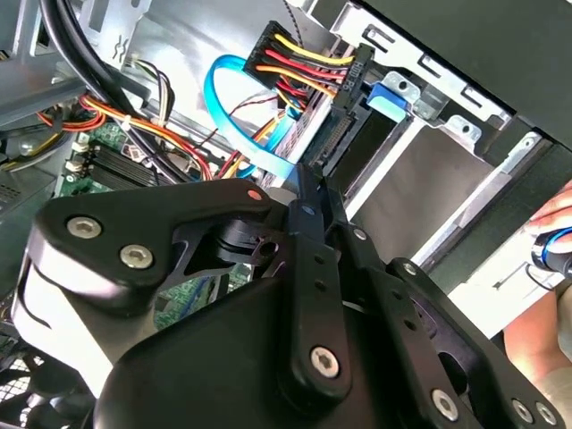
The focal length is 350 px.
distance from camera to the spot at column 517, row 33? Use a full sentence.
The depth at the spot at column 517, row 33 is 12.4 cm.
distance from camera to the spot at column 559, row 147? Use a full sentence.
The depth at the spot at column 559, row 147 is 14.4 cm.
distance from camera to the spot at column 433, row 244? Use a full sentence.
The depth at the spot at column 433, row 244 is 17.7 cm.
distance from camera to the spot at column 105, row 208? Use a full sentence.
The depth at the spot at column 105, row 208 is 7.9 cm.
